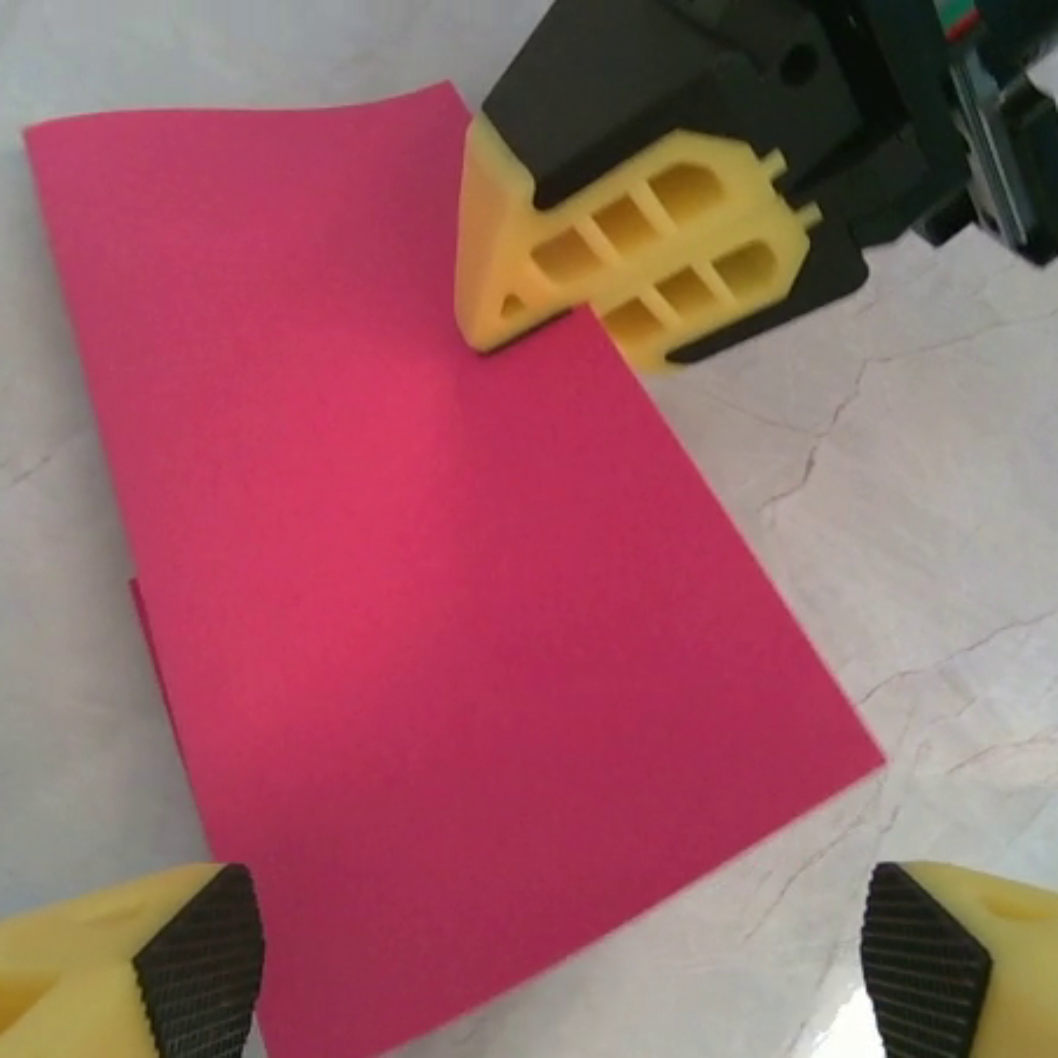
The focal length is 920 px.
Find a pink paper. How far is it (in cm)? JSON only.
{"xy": [497, 689], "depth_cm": 14.4}
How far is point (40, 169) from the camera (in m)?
0.19
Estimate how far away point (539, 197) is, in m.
0.14
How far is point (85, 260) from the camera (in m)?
0.18
